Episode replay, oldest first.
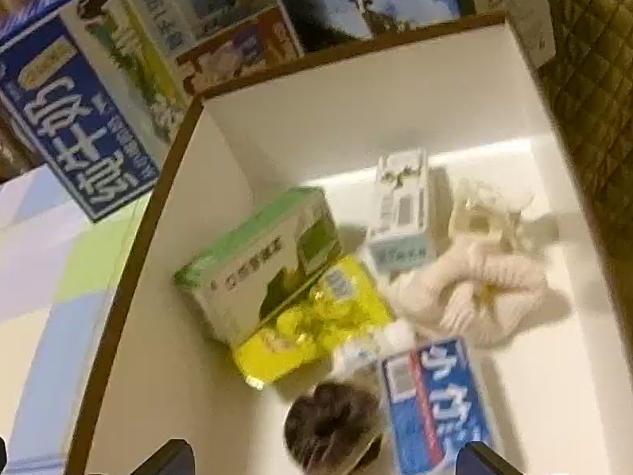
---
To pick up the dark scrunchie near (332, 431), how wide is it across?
around 0.060 m
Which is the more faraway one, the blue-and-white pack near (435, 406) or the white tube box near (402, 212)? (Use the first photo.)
the white tube box
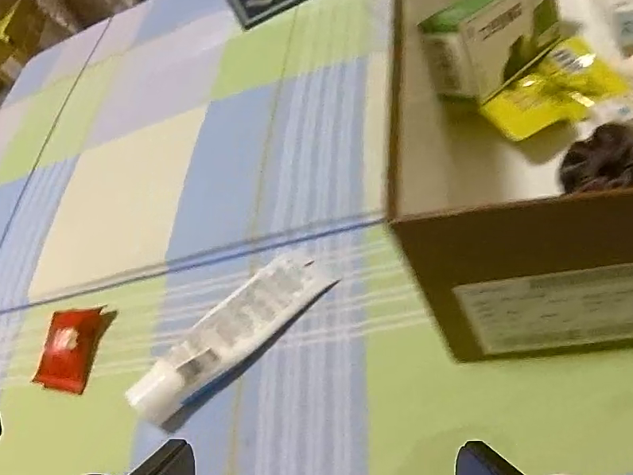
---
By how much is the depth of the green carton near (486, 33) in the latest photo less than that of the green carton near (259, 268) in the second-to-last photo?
0.064 m
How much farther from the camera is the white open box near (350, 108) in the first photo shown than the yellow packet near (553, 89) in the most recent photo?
0.111 m
